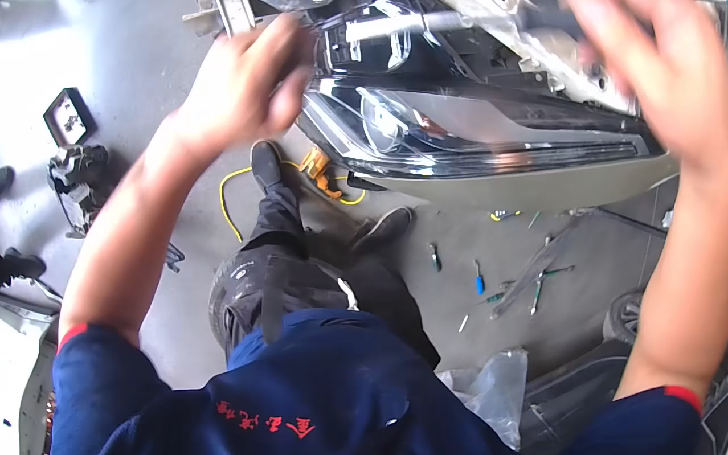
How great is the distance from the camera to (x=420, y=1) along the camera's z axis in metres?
0.331

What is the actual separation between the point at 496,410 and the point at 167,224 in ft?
5.485

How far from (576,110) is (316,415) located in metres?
0.427

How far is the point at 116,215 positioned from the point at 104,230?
1.8cm

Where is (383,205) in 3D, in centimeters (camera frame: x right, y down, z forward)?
(7.7, -9.1, 140.3)

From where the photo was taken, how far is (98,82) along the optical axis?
3.238 feet

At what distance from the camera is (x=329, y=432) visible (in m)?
0.214

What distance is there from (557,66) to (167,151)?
44.3cm

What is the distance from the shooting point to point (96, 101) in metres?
1.003

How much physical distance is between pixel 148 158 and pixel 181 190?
0.139 ft

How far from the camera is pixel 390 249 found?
138.3cm

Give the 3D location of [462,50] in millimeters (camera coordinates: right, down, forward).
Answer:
(109, -204, 352)

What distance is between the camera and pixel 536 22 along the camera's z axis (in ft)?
0.480

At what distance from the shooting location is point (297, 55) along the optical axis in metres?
0.231

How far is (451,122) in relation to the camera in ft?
1.639

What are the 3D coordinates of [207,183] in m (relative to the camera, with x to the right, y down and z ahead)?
(-0.583, -0.161, 1.194)

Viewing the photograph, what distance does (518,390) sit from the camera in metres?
1.566
